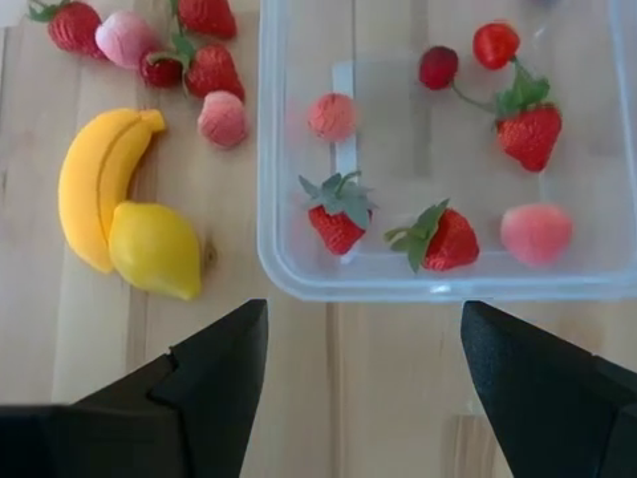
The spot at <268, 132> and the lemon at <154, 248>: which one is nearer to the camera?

spot at <268, 132>

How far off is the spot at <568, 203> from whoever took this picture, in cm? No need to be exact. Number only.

23

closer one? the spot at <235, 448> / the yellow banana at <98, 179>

spot at <235, 448>

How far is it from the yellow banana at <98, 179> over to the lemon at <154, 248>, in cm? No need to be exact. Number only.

5

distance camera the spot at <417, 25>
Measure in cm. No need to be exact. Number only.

26

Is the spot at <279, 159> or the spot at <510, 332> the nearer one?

spot at <510, 332>

